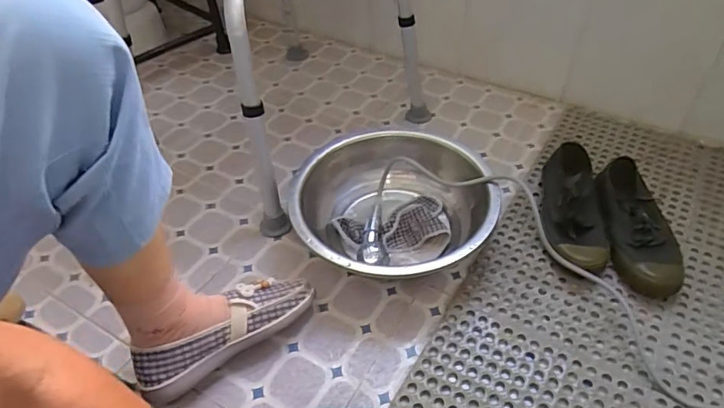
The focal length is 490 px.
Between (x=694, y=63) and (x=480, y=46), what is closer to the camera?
(x=694, y=63)

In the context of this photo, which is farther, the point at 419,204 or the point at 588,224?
the point at 419,204

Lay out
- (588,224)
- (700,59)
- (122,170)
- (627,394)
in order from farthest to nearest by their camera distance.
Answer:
(700,59)
(588,224)
(627,394)
(122,170)

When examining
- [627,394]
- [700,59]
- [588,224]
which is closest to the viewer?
[627,394]

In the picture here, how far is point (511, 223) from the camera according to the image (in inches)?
33.37

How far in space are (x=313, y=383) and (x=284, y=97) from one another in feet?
2.38

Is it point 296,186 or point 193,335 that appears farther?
point 296,186

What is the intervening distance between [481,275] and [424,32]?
687mm

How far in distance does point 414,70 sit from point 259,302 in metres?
0.59

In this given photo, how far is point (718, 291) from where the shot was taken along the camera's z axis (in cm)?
72.9

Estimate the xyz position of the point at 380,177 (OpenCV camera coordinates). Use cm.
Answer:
(3.4, -4.9, 90.5)

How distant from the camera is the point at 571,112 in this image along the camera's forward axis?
1.08 metres

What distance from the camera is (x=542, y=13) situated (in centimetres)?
109.0

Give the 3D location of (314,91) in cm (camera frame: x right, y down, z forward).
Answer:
(-11.2, -26.9, 119.2)

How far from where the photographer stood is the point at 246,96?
2.418 ft

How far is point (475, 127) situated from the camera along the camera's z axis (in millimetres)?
1060

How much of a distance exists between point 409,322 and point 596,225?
1.159ft

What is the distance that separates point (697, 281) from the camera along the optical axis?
0.74m

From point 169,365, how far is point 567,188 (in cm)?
63.0

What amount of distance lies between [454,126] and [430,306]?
1.525ft

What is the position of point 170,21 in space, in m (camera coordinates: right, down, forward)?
(-0.570, -0.547, 1.518)

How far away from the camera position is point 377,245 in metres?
0.78

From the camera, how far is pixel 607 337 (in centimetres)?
68.6
